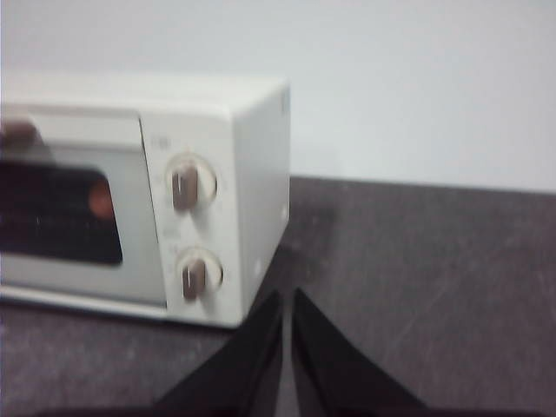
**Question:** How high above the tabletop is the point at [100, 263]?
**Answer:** Its height is 0.070 meters.

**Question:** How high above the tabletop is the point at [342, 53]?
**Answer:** It's 0.215 meters up.

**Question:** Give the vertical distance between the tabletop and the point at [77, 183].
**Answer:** Its height is 0.138 meters.

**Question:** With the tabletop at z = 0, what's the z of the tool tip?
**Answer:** The drop is 0.167 meters.

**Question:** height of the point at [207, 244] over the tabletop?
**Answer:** Its height is 0.102 meters.

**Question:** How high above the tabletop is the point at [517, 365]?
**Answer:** It's 0.000 meters up.

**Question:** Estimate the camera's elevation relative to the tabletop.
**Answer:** It's 0.244 meters up.

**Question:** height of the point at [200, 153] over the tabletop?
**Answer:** Its height is 0.171 meters.

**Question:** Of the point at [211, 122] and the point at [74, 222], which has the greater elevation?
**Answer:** The point at [211, 122] is higher.

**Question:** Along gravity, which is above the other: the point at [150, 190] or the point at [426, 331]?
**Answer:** It's the point at [150, 190].

